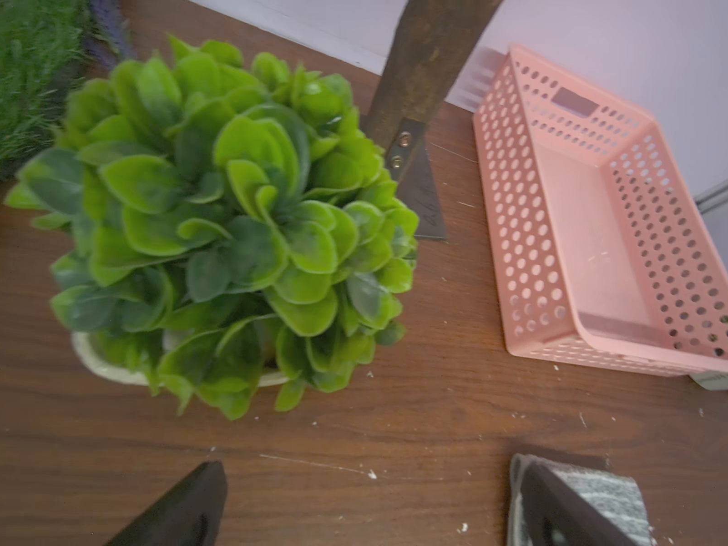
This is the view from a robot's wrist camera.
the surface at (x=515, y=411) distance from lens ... 10.5 in
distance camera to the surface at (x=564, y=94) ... 16.2 in
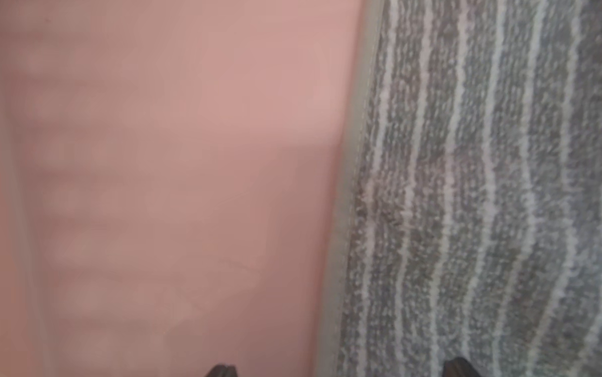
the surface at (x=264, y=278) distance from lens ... 4.5 in
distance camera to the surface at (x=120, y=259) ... 4.4 in
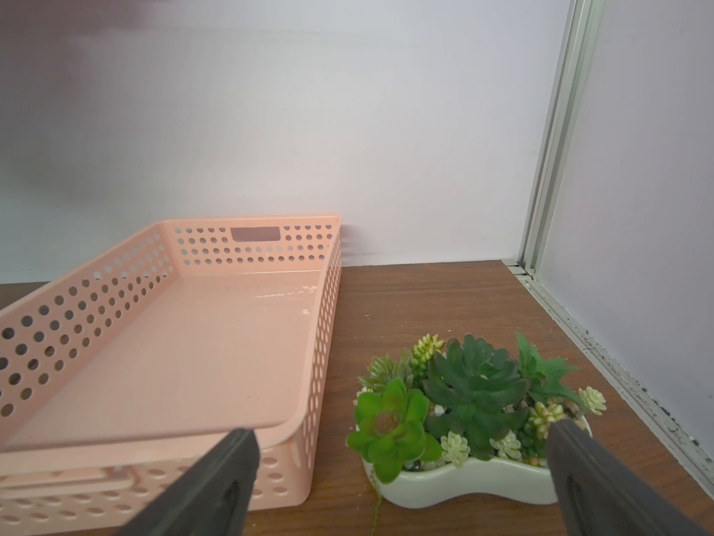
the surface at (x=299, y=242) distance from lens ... 18.1 in
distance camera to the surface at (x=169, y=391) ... 11.7 in
